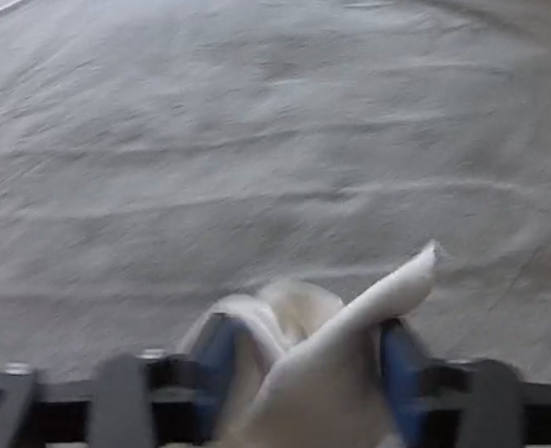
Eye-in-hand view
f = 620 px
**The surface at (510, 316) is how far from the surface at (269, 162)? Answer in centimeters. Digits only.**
16.2

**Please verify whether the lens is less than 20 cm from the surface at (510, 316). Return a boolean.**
False

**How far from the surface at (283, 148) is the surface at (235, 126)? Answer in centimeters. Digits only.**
4.2

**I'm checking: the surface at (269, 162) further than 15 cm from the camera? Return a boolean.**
True

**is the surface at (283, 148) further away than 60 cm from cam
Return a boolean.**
False

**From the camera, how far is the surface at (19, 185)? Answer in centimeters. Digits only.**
36.6

